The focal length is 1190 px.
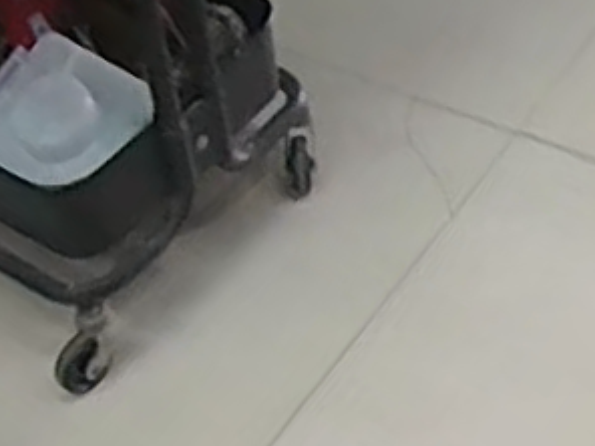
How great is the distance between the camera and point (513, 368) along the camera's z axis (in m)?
1.107

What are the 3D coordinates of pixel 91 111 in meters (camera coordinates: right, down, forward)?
(-0.184, -0.098, 1.069)

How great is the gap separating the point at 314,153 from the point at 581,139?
35.8cm

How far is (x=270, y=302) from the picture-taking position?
1183mm

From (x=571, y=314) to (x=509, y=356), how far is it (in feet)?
0.267

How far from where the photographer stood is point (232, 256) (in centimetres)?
121.2

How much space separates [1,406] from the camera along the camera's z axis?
1140 millimetres

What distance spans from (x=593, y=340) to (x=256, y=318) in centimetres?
32.7

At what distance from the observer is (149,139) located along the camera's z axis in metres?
1.043

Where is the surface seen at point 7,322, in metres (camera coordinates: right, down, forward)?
(-0.284, 0.098, 1.159)

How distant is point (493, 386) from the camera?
109.1 cm

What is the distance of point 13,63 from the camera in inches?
43.35

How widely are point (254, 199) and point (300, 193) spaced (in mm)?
51

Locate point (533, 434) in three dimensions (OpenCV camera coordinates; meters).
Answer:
(0.211, 0.189, 1.048)

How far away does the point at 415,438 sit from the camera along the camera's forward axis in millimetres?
1042

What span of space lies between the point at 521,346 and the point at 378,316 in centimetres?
13.9

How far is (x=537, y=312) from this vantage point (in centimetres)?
115.2

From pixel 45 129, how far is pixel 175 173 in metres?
0.121
